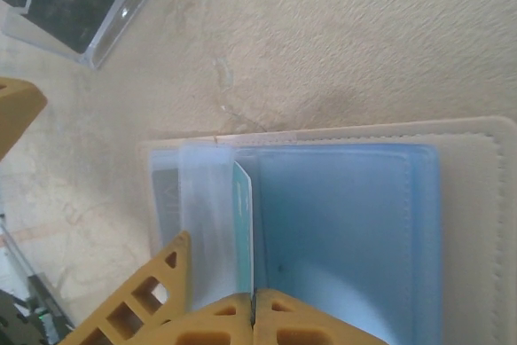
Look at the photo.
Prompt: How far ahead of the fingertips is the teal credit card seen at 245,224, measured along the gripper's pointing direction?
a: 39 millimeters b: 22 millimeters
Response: a

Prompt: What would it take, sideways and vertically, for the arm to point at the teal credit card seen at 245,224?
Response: Left 4 millimeters, then up 1 millimeter.

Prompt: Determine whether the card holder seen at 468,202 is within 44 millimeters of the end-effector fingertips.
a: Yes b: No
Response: b

